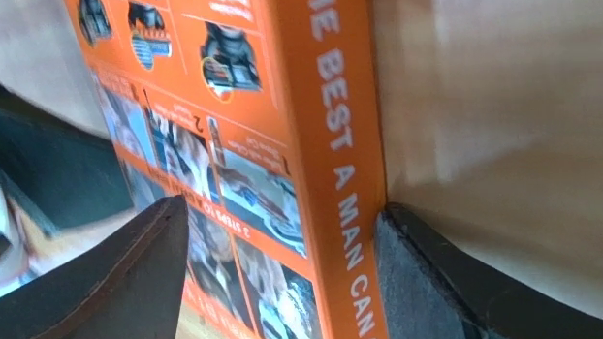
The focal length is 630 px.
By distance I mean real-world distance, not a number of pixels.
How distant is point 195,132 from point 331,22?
0.164 ft

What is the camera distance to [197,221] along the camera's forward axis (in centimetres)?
17.6

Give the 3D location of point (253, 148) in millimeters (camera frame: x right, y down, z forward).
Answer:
(-10, -5, 134)

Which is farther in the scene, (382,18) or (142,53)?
(142,53)

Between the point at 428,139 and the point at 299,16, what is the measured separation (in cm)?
3.9

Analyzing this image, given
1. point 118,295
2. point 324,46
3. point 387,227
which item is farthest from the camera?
point 387,227

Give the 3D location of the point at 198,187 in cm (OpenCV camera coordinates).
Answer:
(-2.7, 0.5, 16.5)

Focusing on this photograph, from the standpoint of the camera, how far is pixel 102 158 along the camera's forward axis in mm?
233

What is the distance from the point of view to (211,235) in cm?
17.4

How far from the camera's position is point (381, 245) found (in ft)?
0.472

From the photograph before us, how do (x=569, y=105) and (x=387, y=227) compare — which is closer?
(x=569, y=105)

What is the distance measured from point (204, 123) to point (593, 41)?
8.4cm

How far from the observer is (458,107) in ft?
0.392

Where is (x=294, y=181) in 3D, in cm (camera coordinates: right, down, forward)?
(-0.2, 0.2, 12.9)

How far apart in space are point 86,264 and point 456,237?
78mm

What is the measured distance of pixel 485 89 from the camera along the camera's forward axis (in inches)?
4.43

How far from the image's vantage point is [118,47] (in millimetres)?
158

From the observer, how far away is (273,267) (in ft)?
0.509

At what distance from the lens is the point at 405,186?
0.466 feet

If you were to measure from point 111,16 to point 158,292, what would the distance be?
7.3 cm

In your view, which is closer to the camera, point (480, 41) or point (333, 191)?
point (480, 41)

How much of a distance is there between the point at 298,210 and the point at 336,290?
0.96 inches

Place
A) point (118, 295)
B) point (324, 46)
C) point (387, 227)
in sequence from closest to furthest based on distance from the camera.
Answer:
1. point (118, 295)
2. point (324, 46)
3. point (387, 227)
